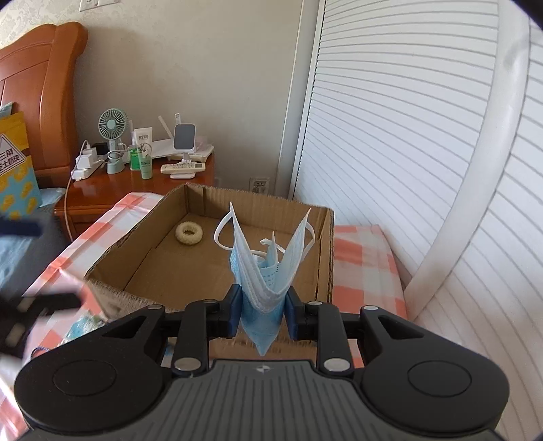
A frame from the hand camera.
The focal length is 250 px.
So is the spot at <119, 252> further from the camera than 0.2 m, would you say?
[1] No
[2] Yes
[2] Yes

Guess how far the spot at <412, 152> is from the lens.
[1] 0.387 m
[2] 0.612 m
[1] 0.387 m

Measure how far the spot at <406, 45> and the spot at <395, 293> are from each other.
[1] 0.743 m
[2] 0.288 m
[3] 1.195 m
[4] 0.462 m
[4] 0.462 m

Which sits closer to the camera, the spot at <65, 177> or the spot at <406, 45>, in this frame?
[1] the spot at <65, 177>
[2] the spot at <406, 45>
[2] the spot at <406, 45>

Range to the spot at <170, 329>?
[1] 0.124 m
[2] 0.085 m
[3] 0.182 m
[2] 0.085 m

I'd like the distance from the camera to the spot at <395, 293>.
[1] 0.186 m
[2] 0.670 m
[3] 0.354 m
[3] 0.354 m

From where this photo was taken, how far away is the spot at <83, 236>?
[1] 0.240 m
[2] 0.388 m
[2] 0.388 m

